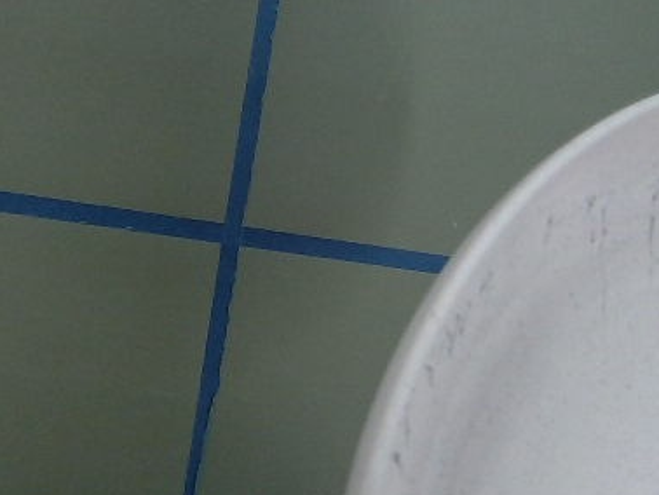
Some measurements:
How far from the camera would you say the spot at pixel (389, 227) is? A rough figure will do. It's roughly 16 in from the lens.
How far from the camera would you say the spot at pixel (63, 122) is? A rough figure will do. It's roughly 15 in from the lens.
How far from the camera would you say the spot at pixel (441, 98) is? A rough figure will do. It's roughly 17 in from the lens.
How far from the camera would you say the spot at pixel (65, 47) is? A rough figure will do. It's roughly 15 in from the lens.
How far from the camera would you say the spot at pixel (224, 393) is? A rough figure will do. It's roughly 16 in from the lens.
